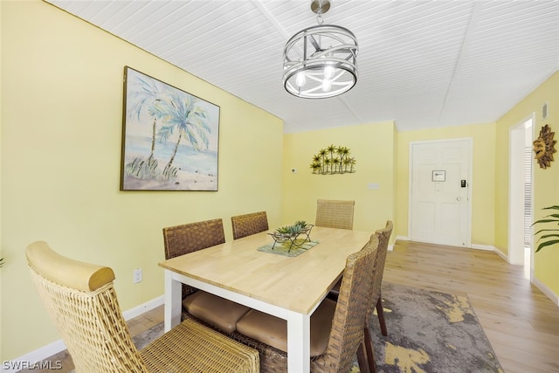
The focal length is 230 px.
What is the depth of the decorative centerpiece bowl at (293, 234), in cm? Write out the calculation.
Edge pixels: (272, 244), (311, 231)
Real size ≈ 30.3 cm
Size in the image = sqrt((311 - 272)^2 + (244 - 231)^2) = 41 px
Depth = focal length * real size / size in the image = 230 * 30.3 / 41 = 170.0 cm
